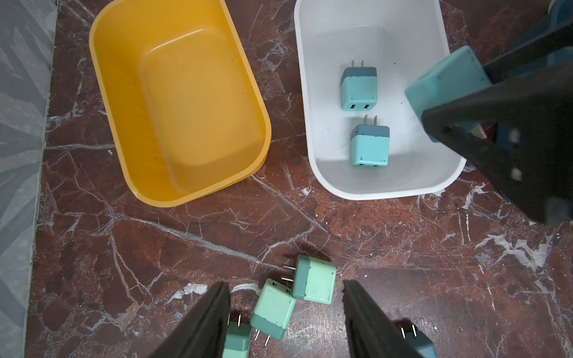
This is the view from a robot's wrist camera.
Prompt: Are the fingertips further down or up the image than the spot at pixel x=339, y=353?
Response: up

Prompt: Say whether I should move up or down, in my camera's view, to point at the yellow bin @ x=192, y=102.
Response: up

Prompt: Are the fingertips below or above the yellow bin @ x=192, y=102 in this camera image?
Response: below

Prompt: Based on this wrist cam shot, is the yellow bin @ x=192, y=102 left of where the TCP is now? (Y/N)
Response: Y

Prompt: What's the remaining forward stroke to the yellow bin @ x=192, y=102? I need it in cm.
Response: 23.7

